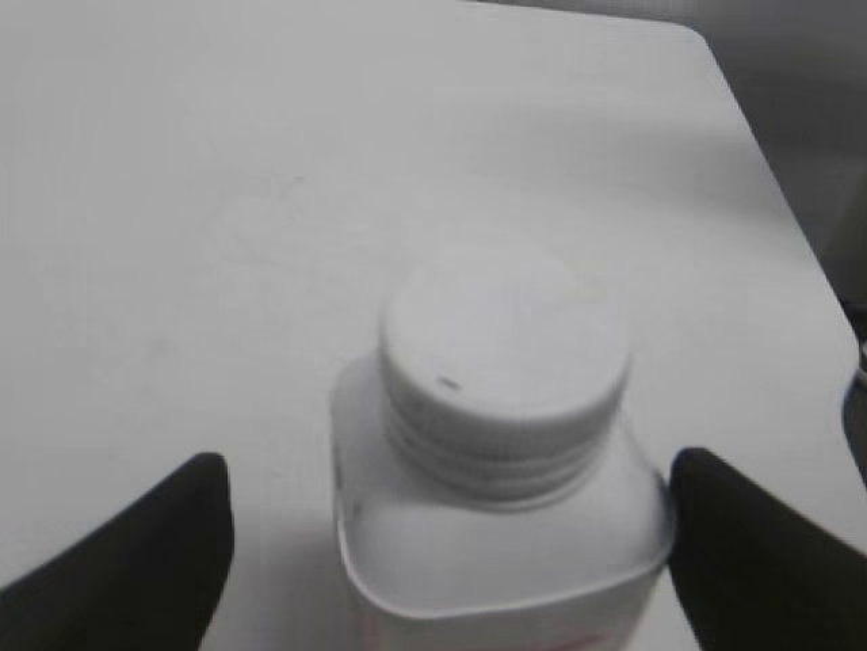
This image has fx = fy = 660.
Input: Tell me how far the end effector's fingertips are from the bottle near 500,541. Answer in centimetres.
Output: 2.0 centimetres
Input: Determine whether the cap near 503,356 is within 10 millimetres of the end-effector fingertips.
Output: no
